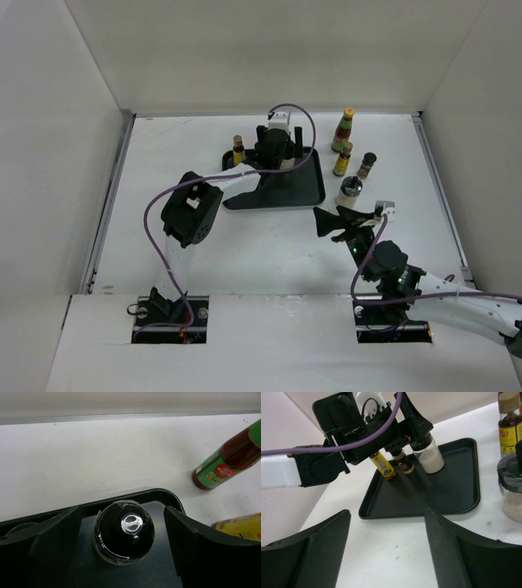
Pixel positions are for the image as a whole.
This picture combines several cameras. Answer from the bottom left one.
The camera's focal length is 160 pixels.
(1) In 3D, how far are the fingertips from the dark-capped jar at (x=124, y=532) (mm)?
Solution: 37 mm
